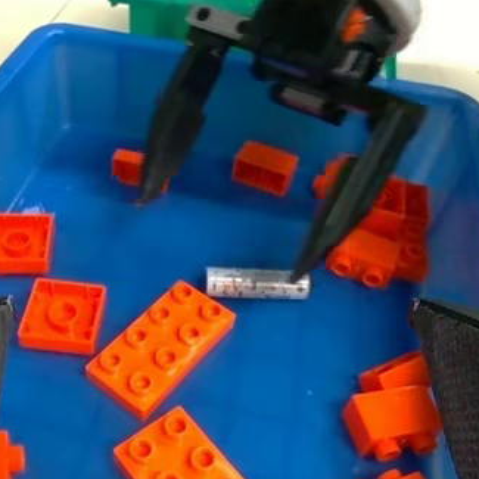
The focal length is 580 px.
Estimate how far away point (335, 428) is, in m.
0.221
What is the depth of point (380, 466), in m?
0.210
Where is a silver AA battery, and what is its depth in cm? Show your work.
Position in the image: (227, 283)
Edges: (206, 281), (309, 285)
Size in the image = sqrt((309 - 206)^2 + (285 - 281)^2) = 103 px
True size: about 4.6 cm
Distance from the camera = focal length * true size / size in the image = 580 * 4.6 / 103 = 25.9 cm
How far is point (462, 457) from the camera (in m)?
0.085
